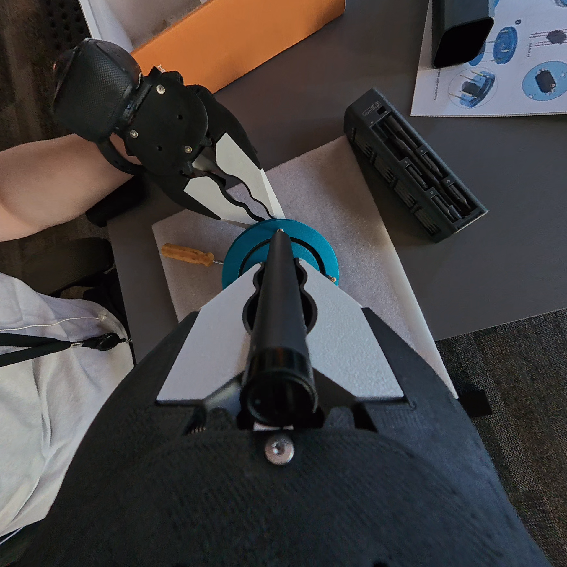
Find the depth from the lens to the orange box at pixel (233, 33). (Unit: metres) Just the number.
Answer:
0.269
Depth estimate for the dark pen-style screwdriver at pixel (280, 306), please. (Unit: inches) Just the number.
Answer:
3.2
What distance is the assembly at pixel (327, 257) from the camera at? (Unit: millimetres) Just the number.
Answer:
242
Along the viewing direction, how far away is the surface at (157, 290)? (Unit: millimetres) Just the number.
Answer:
322
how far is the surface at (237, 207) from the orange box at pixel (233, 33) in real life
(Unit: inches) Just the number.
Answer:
8.4
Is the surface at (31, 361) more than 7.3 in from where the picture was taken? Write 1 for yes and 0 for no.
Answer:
1
